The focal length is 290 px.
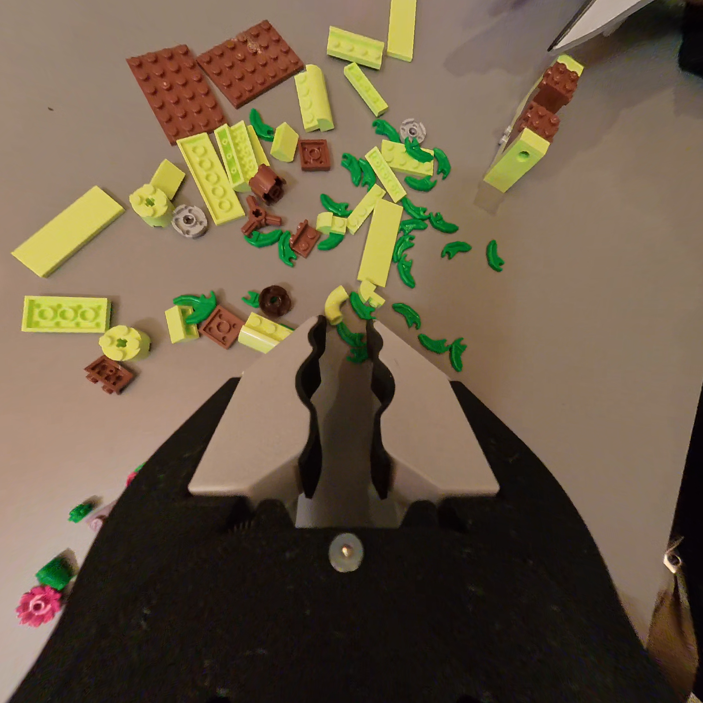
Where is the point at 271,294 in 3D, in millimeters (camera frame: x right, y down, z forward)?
(-40, -28, 148)

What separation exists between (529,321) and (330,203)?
5.37 inches

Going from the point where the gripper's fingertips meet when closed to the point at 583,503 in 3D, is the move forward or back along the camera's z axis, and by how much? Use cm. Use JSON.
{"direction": "forward", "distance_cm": 1.9}

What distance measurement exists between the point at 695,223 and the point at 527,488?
0.919 ft

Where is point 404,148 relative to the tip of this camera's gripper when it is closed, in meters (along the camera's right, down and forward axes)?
(0.031, -0.104, 0.019)

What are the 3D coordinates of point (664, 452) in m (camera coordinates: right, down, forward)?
(0.195, 0.063, 0.184)

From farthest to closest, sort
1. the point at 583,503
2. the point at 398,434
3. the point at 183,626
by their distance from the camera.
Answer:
the point at 583,503
the point at 398,434
the point at 183,626

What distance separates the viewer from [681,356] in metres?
0.195

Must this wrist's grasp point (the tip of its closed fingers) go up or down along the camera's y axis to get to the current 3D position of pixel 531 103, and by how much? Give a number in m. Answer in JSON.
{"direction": "up", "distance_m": 0.118}

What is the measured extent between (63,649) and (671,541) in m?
0.320

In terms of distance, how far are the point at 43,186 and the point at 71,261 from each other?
3.9 cm

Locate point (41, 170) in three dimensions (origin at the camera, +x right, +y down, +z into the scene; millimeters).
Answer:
(-149, -87, 142)

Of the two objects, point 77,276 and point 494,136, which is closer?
point 77,276

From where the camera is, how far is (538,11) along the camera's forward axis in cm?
20.6

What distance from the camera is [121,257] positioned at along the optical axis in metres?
0.144

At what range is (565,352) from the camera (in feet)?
0.593

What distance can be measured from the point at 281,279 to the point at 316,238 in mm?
30

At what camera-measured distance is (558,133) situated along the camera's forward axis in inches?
7.78

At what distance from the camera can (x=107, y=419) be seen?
0.443 ft

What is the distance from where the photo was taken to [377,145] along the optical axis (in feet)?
0.572

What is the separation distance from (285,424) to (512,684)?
0.061 metres

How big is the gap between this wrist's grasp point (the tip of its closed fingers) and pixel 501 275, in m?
0.100

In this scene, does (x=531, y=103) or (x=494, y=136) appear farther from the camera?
(x=494, y=136)

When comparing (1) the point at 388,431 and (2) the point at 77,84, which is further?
(2) the point at 77,84

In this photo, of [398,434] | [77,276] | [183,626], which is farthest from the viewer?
[77,276]

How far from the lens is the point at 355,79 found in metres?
0.170

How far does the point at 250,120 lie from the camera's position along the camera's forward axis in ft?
0.525
